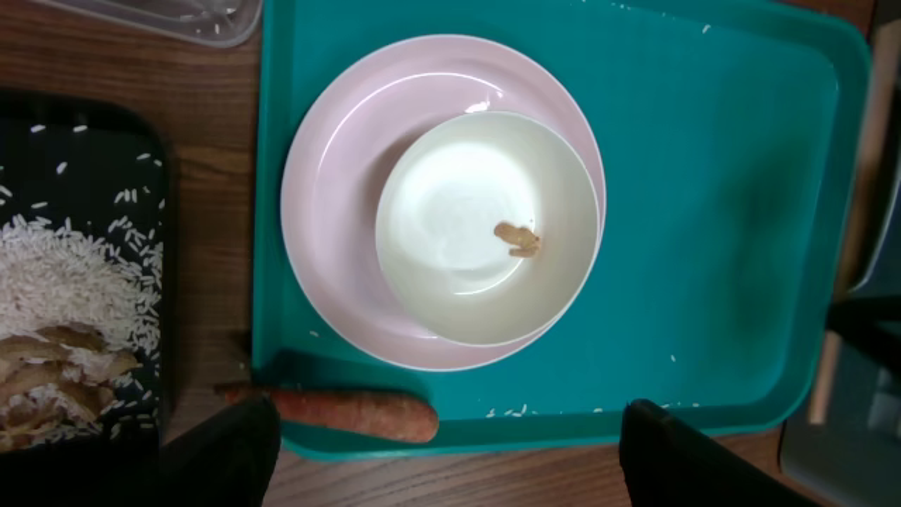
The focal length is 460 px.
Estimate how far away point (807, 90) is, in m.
0.330
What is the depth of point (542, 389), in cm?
31.2
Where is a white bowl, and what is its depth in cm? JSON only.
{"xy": [489, 171], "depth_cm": 26.7}
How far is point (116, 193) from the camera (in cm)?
23.0
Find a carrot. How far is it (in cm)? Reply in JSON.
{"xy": [389, 416], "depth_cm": 25.8}
